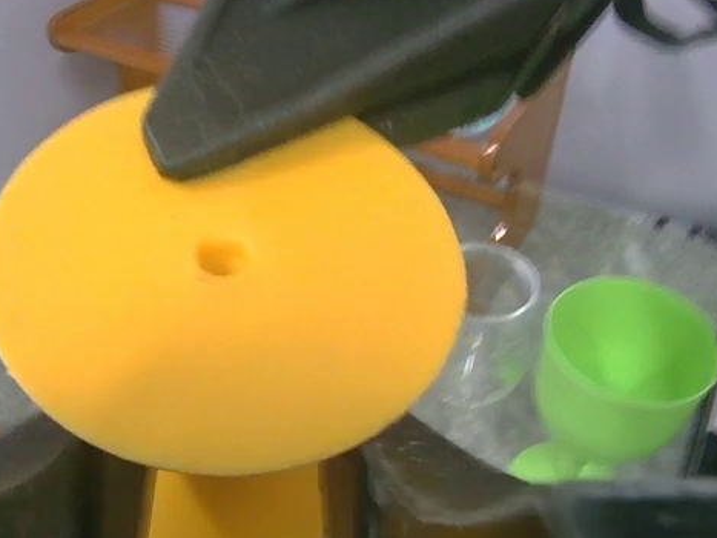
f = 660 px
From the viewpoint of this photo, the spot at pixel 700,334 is 36cm away.
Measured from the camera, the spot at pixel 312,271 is 10cm away.
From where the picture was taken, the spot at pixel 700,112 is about 64cm away.
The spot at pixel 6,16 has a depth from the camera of 64cm.
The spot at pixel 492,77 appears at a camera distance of 14cm.
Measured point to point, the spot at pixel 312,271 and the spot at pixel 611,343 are 34cm apart.
